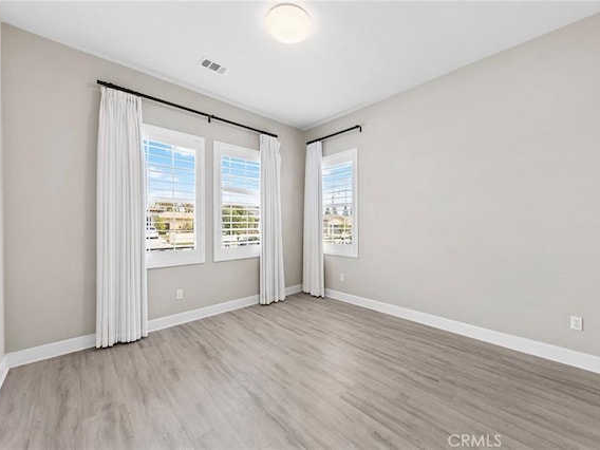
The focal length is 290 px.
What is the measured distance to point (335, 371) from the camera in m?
2.45

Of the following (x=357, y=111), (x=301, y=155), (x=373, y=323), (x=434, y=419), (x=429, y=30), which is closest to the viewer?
(x=434, y=419)

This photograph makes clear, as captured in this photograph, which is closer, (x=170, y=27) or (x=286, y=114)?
(x=170, y=27)

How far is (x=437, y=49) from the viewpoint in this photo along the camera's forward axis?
9.29 feet

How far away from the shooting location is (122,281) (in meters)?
3.08

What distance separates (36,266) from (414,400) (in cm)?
338

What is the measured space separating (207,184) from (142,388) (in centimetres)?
238

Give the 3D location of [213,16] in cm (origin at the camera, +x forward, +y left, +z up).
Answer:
(251, 72, 177)

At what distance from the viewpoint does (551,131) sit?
2.54 meters

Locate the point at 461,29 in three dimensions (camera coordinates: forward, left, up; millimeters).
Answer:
(2548, -1451, 1759)

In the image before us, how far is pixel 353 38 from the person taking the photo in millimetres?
2711

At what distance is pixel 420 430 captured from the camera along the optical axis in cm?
177

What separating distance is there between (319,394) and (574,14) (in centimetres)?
372

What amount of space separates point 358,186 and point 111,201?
3.05 metres

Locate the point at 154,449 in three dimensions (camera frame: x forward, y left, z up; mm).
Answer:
(1717, 828, -1288)

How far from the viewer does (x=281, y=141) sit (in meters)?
4.83

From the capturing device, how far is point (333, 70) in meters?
3.24

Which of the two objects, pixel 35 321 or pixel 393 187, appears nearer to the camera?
pixel 35 321

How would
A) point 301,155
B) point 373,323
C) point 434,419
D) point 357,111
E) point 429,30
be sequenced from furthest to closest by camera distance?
point 301,155
point 357,111
point 373,323
point 429,30
point 434,419

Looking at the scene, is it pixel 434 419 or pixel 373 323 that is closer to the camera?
pixel 434 419

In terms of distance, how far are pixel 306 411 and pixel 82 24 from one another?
3662mm

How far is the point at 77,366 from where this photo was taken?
2634 mm

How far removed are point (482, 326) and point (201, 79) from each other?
13.8 feet
